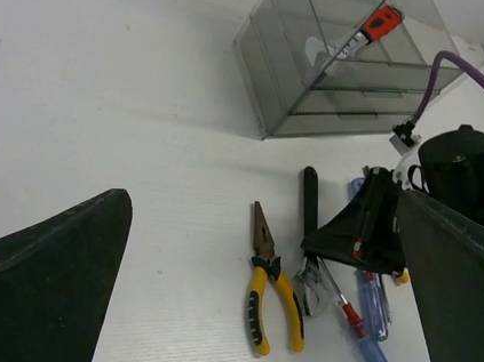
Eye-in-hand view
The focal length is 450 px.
**Question:** Which side of the image, left or right, is farther from the screwdriver seen at (371, 351)?
[1] left
[2] right
**Answer:** 1

**Question:** Treating the image as a 2D array with row 0 at the bottom, is the screwdriver seen at (371, 351) in a lower-numbered row than the pliers seen at (267, 265)?
[1] yes
[2] no
**Answer:** 1

**Question:** When the pliers seen at (267, 265) and the screwdriver seen at (371, 351) are slid together sideways, which edge of the screwdriver seen at (371, 351) makes contact, left or right?
[1] right
[2] left
**Answer:** 2

